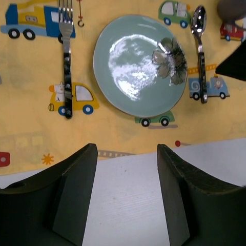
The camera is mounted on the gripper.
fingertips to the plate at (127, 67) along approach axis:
25.3 centimetres
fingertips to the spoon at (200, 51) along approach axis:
33.0 centimetres
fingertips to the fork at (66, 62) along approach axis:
22.5 centimetres
